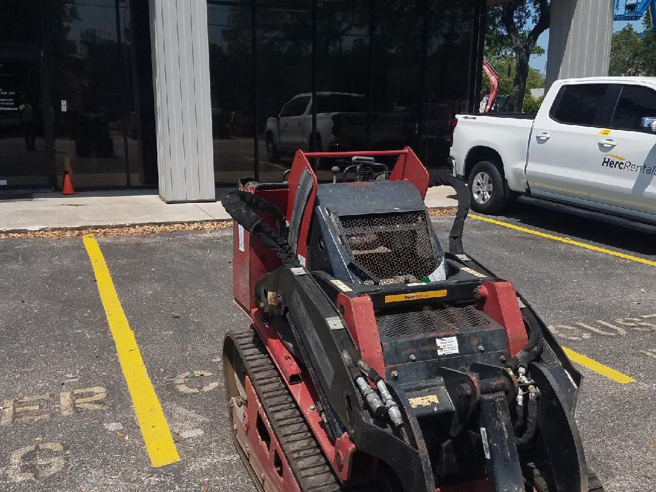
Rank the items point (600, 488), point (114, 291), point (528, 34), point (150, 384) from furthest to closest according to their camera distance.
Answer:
point (528, 34)
point (114, 291)
point (150, 384)
point (600, 488)

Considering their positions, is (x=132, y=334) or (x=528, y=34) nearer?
(x=132, y=334)

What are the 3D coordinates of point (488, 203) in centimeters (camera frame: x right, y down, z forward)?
(270, -72, 1079)

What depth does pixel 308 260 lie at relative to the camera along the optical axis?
352 cm

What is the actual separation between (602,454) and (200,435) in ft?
7.96

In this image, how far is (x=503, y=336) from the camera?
2.97 m

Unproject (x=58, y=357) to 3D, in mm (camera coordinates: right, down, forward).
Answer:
(-2088, 862, 4965)

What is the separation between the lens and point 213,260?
25.6 ft

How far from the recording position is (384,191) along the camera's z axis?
3.62m

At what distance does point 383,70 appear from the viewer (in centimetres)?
1386

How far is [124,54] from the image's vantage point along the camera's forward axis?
1206 centimetres

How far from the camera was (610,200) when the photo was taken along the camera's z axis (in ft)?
28.4

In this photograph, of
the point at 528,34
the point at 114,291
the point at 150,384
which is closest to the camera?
the point at 150,384

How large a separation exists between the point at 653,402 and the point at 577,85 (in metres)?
6.07

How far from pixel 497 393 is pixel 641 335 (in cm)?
372

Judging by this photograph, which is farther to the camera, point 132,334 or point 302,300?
point 132,334

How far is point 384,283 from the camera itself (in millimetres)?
3266

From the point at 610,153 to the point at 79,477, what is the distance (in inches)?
298

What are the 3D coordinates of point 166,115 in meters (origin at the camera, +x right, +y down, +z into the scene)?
(-2.64, -2.14, 10.52)

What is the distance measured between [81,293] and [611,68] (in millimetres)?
43833

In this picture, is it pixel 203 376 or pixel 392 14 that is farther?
pixel 392 14

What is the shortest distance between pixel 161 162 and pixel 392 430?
9.34 metres

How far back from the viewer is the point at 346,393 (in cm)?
261
